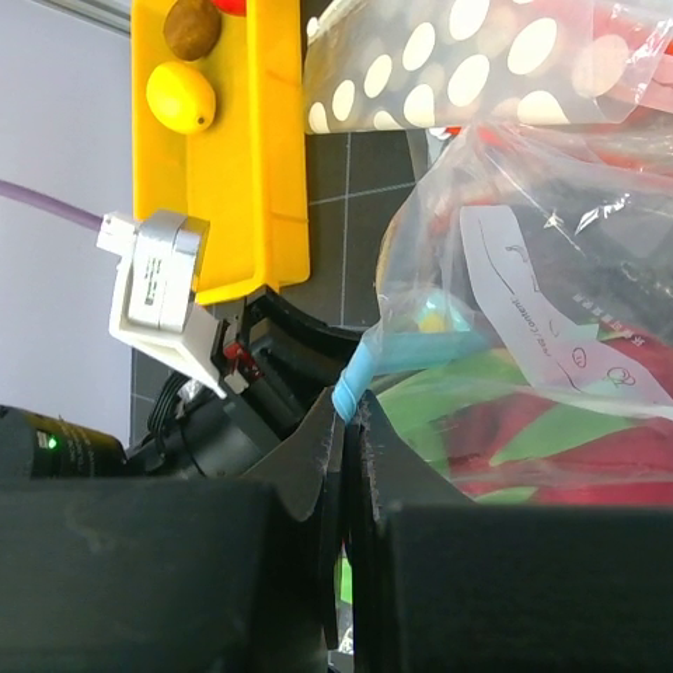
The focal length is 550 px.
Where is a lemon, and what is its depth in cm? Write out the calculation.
Position in the image: (180, 91)
Edges: (153, 70), (209, 125)
Apparent span = √((209 - 153)² + (125 - 70)²) = 78 px
Physical span ≈ 7.7 cm
Distance from the camera = focal length · physical span / apparent span = 550 · 7.7 / 78 = 54.3 cm
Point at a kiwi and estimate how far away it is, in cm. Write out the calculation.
Position in the image: (192, 27)
Edges: (164, 30), (219, 30)
Apparent span = 219 - 164 = 55 px
Physical span ≈ 5.9 cm
Distance from the camera = focal length · physical span / apparent span = 550 · 5.9 / 55 = 59.0 cm
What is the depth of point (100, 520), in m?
0.033
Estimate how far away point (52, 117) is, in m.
0.721
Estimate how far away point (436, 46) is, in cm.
36.2
